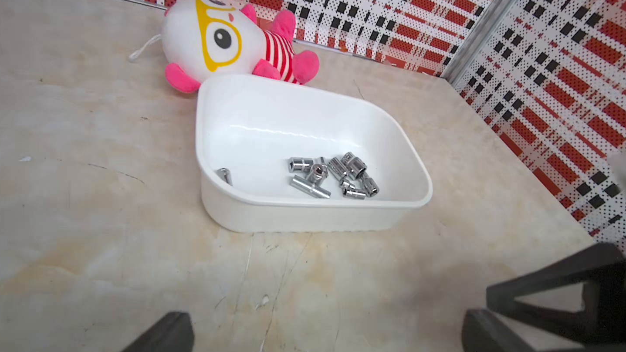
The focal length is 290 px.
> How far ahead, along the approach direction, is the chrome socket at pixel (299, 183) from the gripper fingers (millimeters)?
221 millimeters
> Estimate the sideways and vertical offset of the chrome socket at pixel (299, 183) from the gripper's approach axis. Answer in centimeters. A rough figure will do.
Left 3 centimeters and down 8 centimeters
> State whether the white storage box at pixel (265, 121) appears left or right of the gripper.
Left
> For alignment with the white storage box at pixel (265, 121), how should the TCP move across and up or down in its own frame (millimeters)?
Left 74 millimeters and down 37 millimeters
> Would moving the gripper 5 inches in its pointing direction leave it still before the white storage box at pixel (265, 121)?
Yep
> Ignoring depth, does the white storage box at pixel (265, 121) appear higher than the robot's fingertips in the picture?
Yep
